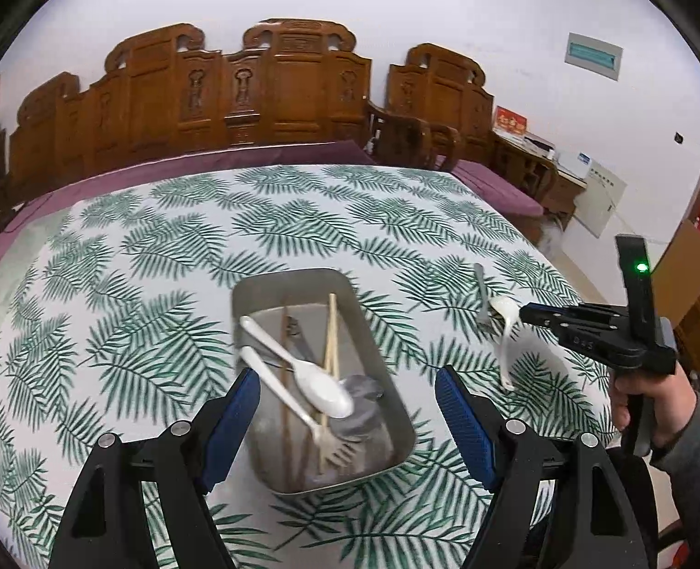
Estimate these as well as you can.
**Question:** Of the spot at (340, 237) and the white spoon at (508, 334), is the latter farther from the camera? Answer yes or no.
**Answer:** No.

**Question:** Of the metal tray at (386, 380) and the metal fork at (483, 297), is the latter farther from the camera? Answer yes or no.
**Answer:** Yes.

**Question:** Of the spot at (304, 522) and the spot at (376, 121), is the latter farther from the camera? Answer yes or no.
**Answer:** Yes.

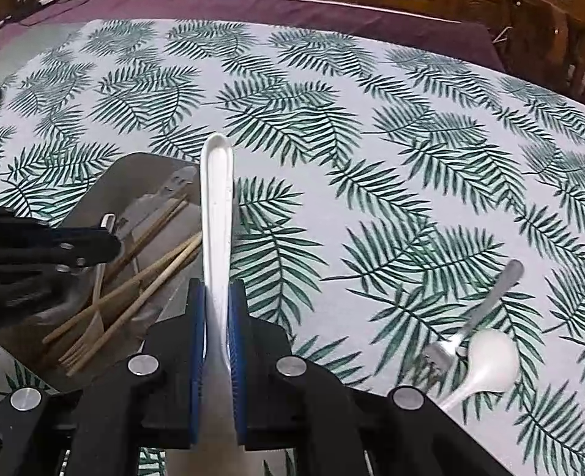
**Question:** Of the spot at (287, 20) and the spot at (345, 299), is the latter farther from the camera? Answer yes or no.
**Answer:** No.

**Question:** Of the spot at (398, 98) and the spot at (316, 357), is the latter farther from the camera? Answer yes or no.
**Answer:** No.

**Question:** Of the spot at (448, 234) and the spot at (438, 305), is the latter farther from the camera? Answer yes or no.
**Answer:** No.

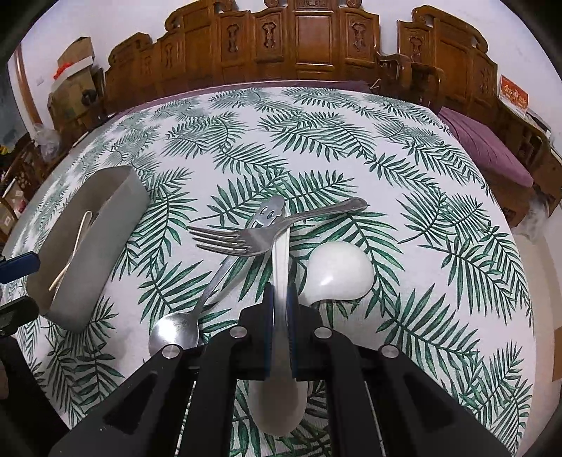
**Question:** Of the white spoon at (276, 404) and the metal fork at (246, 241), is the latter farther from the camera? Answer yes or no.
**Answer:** Yes.

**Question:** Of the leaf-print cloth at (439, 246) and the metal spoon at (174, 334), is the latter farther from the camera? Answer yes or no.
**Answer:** No.

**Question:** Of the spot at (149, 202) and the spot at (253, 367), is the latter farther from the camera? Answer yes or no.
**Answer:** No.

